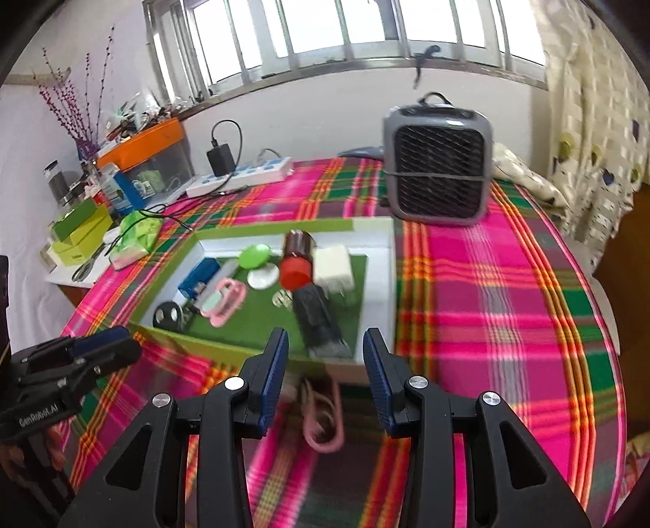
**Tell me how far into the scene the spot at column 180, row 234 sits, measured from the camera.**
37.4 cm

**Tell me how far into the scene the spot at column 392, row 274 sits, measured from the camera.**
19.8 cm

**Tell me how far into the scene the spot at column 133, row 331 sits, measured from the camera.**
22.4 cm

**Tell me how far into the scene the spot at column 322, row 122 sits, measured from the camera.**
55.0 cm

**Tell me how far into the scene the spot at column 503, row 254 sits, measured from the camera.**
21.1 cm

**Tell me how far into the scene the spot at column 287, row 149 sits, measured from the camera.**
61.7 cm

